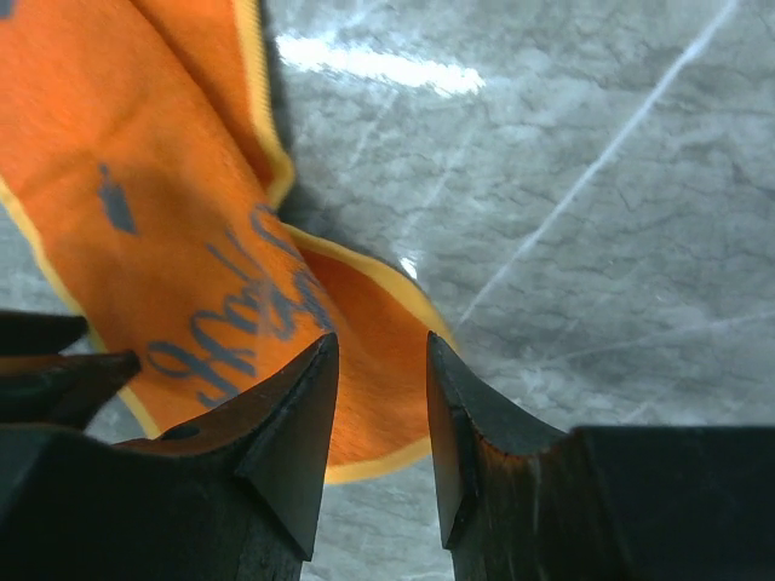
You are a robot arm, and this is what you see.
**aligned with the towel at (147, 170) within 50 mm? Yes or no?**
no

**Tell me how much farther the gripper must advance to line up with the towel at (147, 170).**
Approx. 0.093 m.

